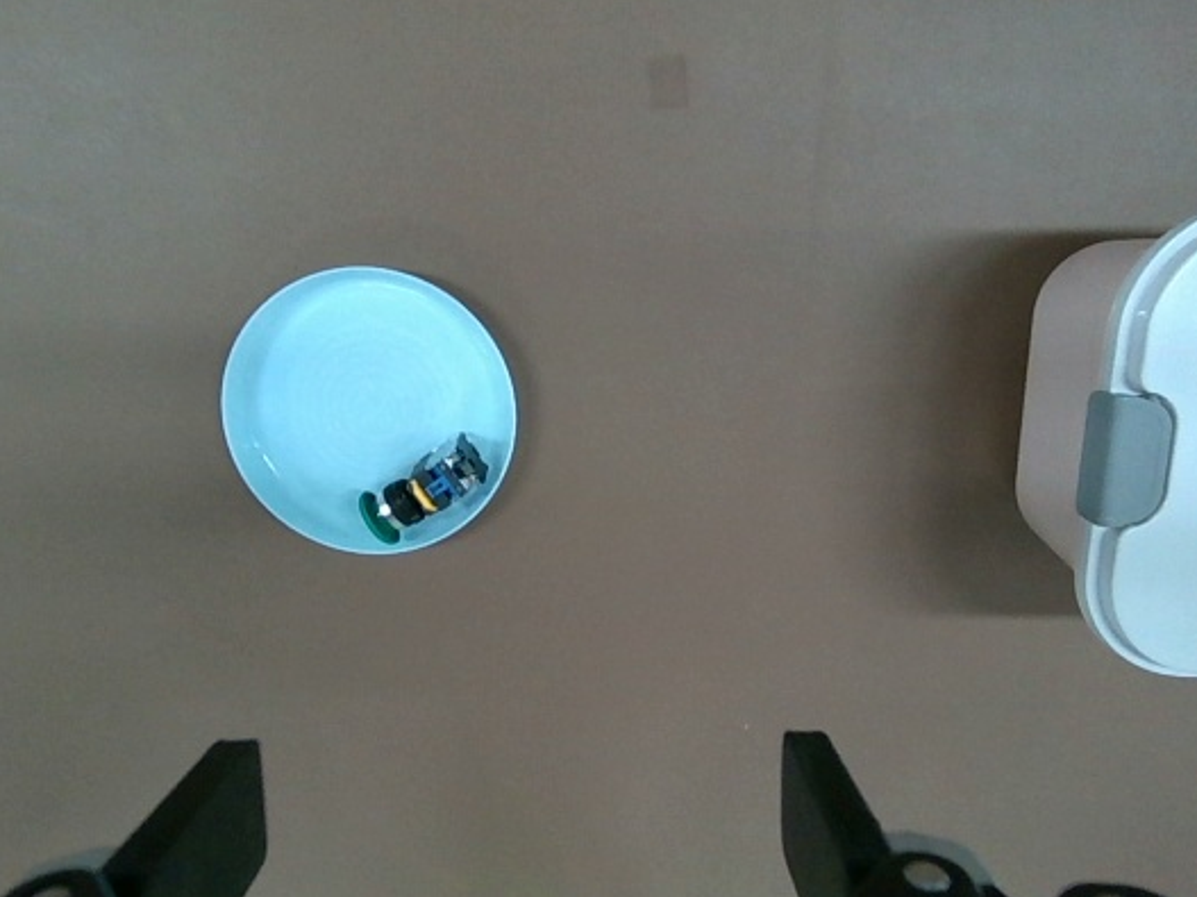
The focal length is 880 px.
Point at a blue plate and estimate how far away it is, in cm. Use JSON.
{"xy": [362, 366], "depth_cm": 55.8}
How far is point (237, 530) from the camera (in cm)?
58.6
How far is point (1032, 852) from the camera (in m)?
0.637
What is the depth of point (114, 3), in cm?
51.0
